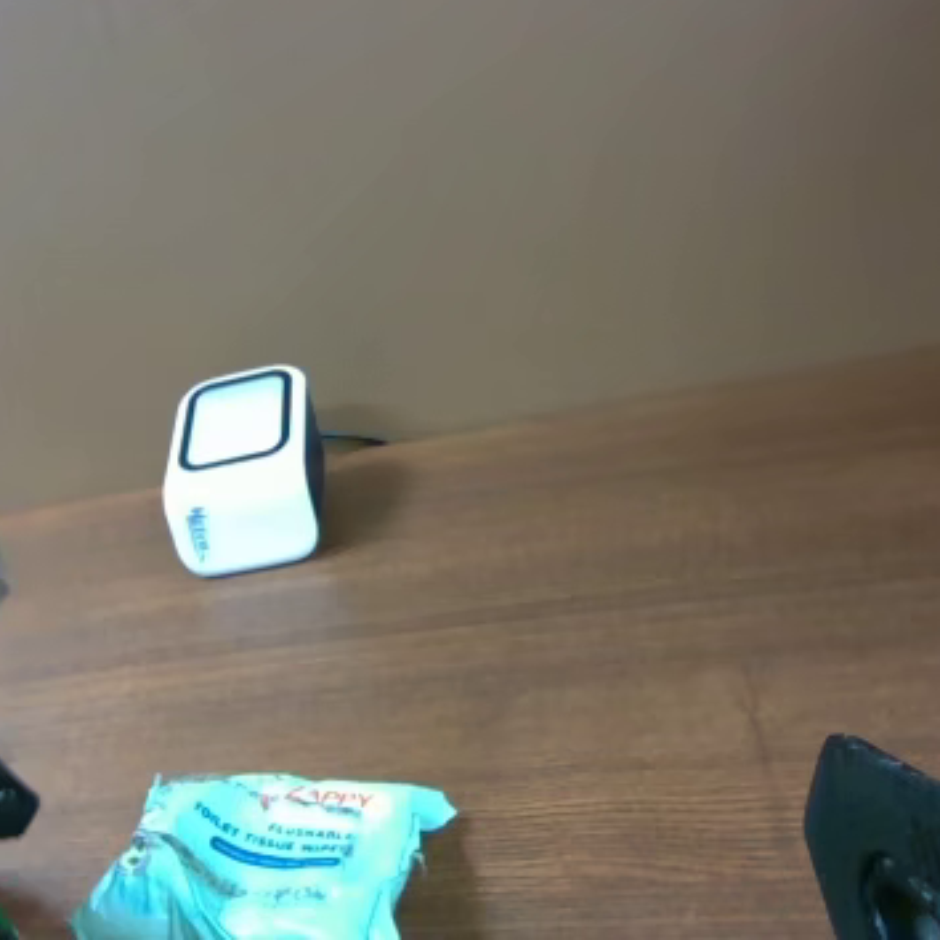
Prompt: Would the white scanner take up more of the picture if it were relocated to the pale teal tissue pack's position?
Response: yes

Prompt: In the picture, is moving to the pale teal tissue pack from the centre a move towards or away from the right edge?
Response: away from

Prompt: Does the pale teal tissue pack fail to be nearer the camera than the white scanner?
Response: no

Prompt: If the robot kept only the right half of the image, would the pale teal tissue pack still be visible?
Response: no

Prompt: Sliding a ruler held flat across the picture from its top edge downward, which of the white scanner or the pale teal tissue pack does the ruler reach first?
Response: the white scanner

